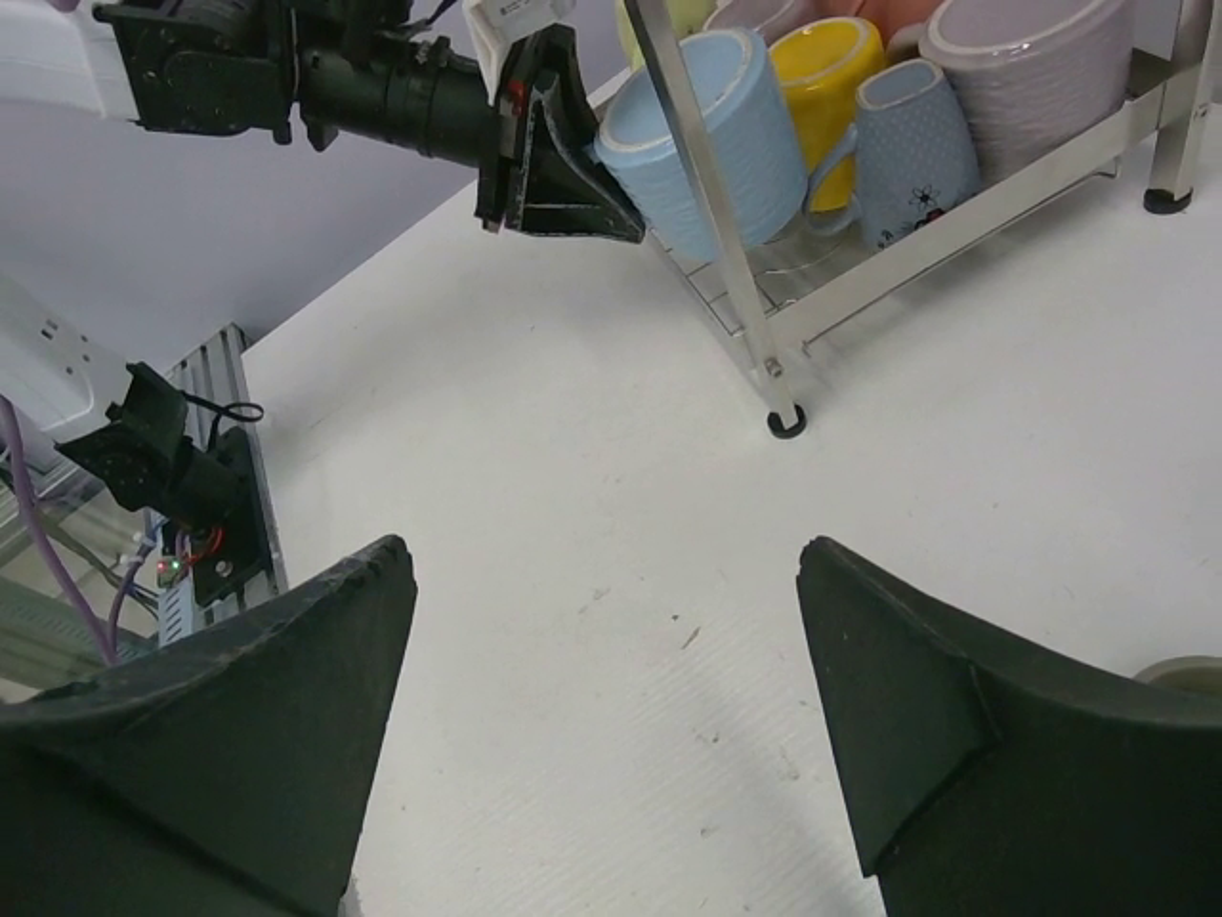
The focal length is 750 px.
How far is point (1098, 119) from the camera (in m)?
0.398
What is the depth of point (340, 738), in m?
0.109
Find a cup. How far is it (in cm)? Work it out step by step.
Position in the image: (909, 138)
Opposite edges: (857, 114), (919, 226)
Size in pixels = √((919 - 857)² + (226 - 114)²) = 128 px
Real size ≈ 7.1 cm
Depth = focal length × real size / size in pixels = 750 × 7.1 / 128 = 41.6 cm
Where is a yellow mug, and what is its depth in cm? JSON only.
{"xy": [825, 58], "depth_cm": 44.1}
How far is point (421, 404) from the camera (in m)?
0.636
